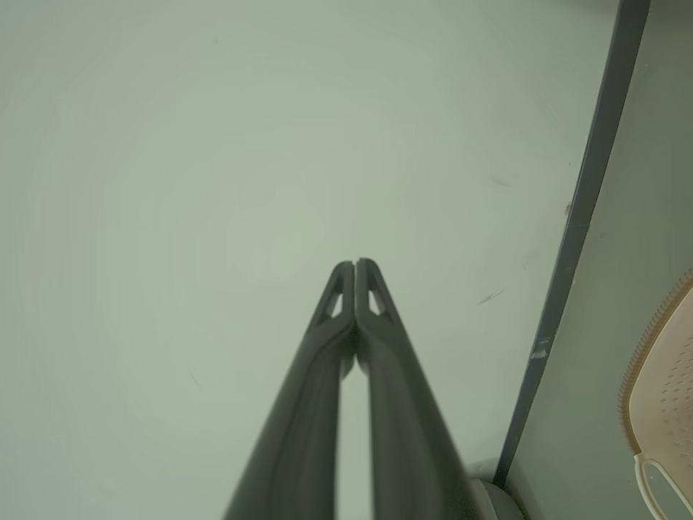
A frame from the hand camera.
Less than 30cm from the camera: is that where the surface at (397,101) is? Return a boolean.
False
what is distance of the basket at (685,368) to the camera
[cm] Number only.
40.4
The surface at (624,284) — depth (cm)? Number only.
58.7
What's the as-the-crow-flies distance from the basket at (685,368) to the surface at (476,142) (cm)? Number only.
38.5
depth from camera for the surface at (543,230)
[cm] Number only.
64.9
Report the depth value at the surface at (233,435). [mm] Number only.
856
